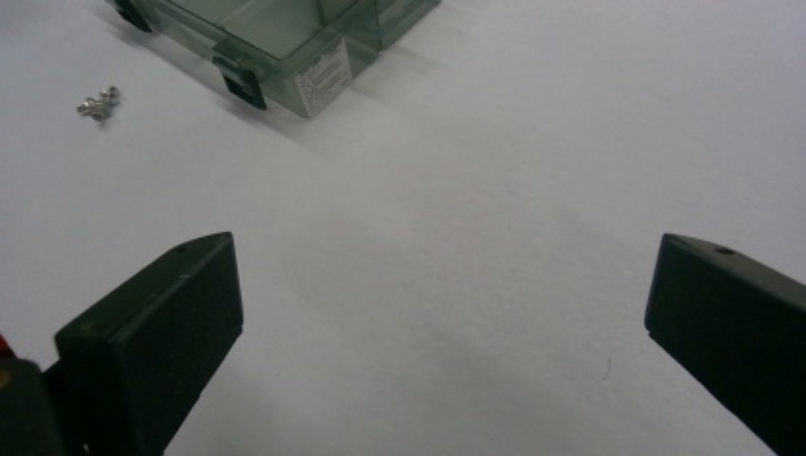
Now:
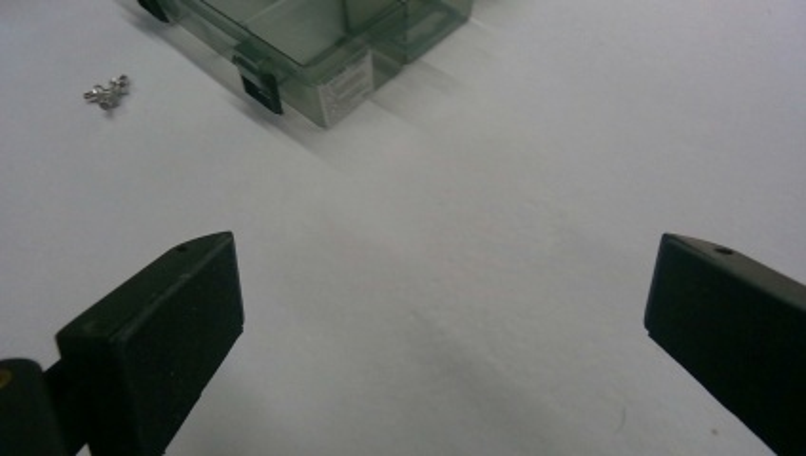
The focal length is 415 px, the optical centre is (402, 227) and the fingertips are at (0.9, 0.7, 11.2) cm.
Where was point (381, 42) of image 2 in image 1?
[353, 30]
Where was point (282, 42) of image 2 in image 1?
[258, 39]
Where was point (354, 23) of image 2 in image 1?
[329, 15]
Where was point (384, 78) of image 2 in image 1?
[363, 66]
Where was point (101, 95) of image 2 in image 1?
[93, 107]
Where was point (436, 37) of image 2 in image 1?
[407, 19]
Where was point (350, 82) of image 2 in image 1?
[327, 71]
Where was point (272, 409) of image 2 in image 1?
[279, 402]
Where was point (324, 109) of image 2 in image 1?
[304, 99]
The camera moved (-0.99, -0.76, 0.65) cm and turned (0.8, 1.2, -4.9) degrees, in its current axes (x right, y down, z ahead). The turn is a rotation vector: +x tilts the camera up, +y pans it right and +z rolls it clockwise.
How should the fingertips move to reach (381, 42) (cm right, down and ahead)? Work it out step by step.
In image 1: (353, 30)
Lens distortion: small
Without the rotation = (353, 30) rotated by (-0.8, -1.2, 4.9) degrees = (361, 33)
Parallax in x = 361 - 381 = -20 px
Pixels from centre = 361 - 402 = -41 px
Depth = (focal length * move right - pixels from centre * move ahead) / parallax = (415 * (-0.99) - (-41) * 0.65) / (-20) = (-410.85 - (-26.65)) / (-20) = -384.2 / (-20) = 19.2 cm
Right of the camera = (x - centre x) * depth / focal length = (381 - 402) * 19.2 / 415 = -1.0 cm
Down from the camera = (y - centre y) * depth / focal length = (42 - 227) * 19.2 / 415 = -8.6 cm
From the fingertips = (right, down, depth) - fingertips = (-1.0, -8.6, 19.2) - (0.9, 0.7, 11.2) = (-1.9, -9.3, 8.0) cm
Between the fingers? no
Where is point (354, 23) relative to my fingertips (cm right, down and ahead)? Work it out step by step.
In image 1: (329, 15)
Lens distortion: small
Without the rotation = (329, 15) rotated by (-0.8, -1.2, 4.9) degrees = (339, 16)
Parallax in x = 339 - 354 = -15 px
Pixels from centre = 339 - 402 = -63 px
Depth = (focal length * move right - pixels from centre * move ahead) / parallax = (415 * (-0.99) - (-63) * 0.65) / (-15) = (-410.85 - (-40.95)) / (-15) = -369.9 / (-15) = 24.7 cm
Right of the camera = (x - centre x) * depth / focal length = (354 - 402) * 24.7 / 415 = -2.9 cm
Down from the camera = (y - centre y) * depth / focal length = (23 - 227) * 24.7 / 415 = -12.1 cm
From the fingertips = (right, down, depth) - fingertips = (-2.9, -12.1, 24.7) - (0.9, 0.7, 11.2) = (-3.8, -12.8, 13.5) cm
Between the fingers? no
